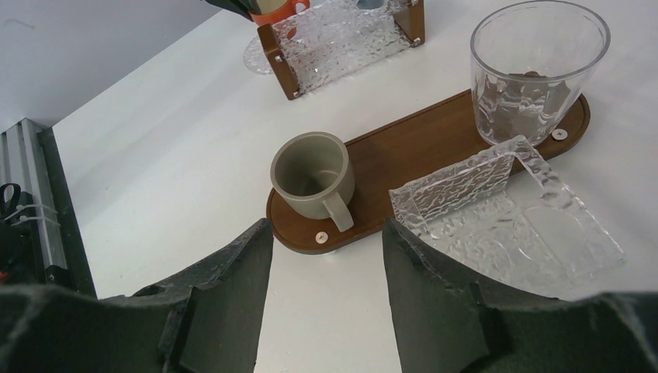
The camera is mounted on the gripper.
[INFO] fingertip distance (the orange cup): 39.2 centimetres
